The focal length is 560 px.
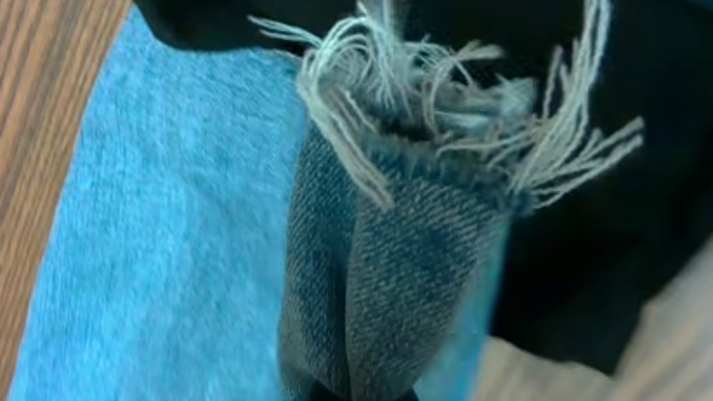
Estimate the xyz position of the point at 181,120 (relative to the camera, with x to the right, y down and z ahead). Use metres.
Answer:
(-0.054, -0.025, 0.174)

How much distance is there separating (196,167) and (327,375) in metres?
0.104

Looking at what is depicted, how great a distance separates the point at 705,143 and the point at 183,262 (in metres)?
0.153

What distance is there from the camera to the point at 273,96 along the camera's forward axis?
162mm

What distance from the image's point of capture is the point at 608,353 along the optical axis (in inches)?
6.21

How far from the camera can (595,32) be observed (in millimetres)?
124

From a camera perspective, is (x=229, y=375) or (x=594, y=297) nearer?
(x=594, y=297)

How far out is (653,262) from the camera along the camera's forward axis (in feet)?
0.475

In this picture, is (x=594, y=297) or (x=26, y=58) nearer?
(x=594, y=297)

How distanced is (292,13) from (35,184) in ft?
0.417

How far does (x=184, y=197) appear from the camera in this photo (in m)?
0.180

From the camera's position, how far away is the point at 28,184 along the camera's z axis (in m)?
0.198

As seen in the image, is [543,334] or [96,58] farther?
[96,58]

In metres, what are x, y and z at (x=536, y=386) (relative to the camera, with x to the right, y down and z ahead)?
(0.055, 0.057, 0.171)

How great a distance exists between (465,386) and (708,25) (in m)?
0.118

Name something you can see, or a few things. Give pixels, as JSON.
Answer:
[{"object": "frayed hems", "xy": [444, 87]}]

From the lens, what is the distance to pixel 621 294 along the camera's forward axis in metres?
0.149

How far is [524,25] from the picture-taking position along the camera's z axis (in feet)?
0.414
